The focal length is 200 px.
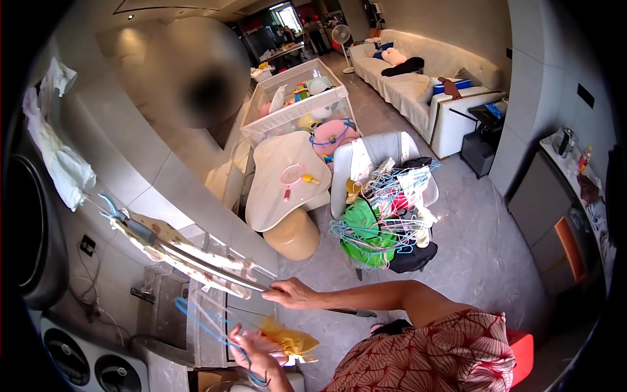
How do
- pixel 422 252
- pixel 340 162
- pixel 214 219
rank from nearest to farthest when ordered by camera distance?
1. pixel 422 252
2. pixel 340 162
3. pixel 214 219

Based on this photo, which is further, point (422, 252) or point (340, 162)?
point (340, 162)

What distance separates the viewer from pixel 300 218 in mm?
1412

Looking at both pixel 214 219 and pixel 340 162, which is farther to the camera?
pixel 214 219

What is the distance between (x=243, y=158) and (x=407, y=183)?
1790 mm

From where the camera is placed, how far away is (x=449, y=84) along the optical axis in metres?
1.128

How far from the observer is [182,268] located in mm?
373

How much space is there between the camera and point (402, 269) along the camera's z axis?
927mm

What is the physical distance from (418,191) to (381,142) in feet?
1.007

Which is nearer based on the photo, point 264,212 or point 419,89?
point 264,212

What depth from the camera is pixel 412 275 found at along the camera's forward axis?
1.171 meters

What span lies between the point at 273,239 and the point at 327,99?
1447 mm

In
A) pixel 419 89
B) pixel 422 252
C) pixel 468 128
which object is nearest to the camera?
pixel 422 252

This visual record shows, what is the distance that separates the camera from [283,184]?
5.106 ft

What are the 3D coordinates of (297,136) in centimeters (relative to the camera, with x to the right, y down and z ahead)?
(-16.7, -57.8, 189.8)

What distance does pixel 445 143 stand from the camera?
1.406 meters

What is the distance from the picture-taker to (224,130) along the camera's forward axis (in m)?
1.959

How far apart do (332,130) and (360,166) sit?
0.645 metres

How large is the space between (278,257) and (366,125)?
1.743 meters

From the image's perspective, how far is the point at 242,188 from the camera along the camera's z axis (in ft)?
5.839

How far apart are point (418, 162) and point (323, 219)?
1.008 meters

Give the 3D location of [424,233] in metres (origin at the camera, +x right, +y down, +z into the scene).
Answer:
(0.516, 0.177, 0.834)

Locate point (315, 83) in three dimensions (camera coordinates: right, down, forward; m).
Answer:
(0.010, -1.413, 2.253)
